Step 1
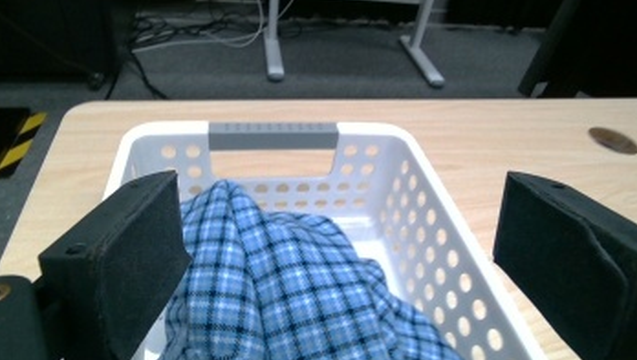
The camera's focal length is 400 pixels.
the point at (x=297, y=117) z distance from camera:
388 millimeters
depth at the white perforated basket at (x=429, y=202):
224 millimeters
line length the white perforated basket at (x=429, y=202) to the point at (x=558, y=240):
145 millimeters
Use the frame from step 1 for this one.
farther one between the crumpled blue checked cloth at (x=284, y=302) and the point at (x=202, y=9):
the point at (x=202, y=9)
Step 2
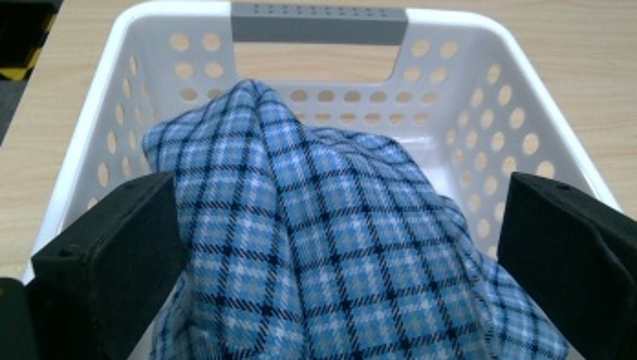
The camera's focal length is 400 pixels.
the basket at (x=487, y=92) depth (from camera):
189 millimeters
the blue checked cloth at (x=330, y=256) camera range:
98 millimeters
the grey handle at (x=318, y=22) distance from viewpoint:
175 millimeters
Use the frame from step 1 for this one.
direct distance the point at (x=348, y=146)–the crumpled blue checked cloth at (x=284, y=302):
133 millimeters
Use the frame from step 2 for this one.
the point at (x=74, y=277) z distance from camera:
59 millimeters
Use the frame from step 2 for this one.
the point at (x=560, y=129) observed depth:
149 millimeters
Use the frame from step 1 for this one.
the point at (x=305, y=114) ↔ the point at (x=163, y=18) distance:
1969 millimeters
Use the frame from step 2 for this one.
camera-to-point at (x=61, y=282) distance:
60 millimeters
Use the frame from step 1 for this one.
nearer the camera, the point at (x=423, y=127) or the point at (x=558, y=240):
the point at (x=558, y=240)
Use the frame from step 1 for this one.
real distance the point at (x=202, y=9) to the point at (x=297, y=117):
1949 millimeters
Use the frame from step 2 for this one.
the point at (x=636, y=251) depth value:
65 millimeters
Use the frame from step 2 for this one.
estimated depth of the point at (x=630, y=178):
241 millimeters
